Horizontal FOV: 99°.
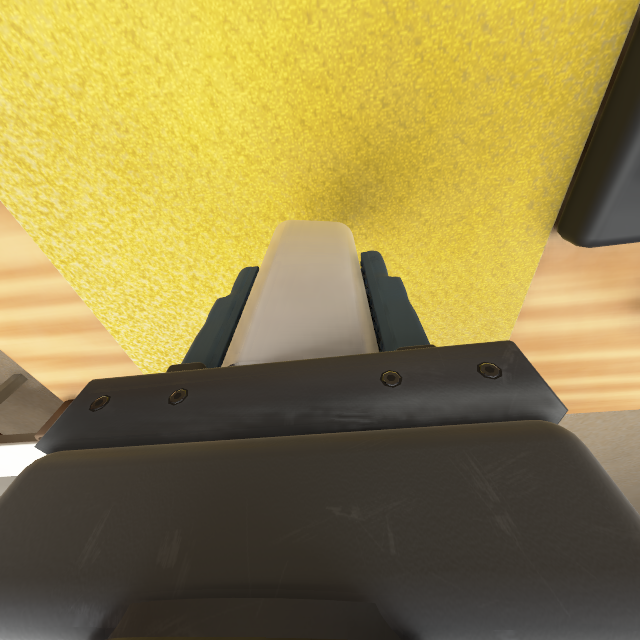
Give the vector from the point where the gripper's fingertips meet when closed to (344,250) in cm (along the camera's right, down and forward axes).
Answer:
(1.7, -0.8, -2.0)

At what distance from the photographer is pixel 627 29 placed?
162 millimetres

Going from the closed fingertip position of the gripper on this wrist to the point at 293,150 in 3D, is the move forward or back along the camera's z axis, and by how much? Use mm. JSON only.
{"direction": "forward", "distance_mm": 52}

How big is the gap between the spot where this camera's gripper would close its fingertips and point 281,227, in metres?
0.032

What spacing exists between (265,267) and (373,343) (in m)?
0.060

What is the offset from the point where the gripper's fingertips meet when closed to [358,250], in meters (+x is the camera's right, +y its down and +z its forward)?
(0.041, -0.040, 0.101)

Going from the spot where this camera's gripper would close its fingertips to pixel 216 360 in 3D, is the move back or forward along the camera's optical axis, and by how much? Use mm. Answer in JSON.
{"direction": "back", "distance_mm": 58}

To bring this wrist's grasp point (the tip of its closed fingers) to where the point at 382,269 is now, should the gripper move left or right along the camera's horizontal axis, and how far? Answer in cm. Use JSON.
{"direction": "right", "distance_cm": 3.3}

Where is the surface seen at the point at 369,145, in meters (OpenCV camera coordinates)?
(0.037, -0.130, 0.200)

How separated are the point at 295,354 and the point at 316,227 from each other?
0.325 ft

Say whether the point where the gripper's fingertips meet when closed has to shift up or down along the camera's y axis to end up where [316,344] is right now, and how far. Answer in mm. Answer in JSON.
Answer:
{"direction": "down", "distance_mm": 32}

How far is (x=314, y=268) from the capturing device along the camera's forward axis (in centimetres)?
11.4

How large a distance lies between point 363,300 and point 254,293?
41 millimetres

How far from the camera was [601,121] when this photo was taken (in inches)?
7.33

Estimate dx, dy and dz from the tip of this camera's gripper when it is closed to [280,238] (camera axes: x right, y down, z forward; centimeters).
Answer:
(-1.6, -1.7, -1.2)

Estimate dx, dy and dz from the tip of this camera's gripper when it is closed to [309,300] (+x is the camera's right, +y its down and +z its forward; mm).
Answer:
(1, 18, -55)

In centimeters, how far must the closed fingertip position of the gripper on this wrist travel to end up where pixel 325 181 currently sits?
10.8

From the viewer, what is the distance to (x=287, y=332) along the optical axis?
3.20 inches

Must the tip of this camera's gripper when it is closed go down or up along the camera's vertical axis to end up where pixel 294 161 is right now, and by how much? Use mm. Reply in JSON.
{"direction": "up", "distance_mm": 97}

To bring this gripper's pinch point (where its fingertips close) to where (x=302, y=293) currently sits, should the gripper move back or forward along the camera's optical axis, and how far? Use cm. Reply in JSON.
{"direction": "back", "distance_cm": 5.2}
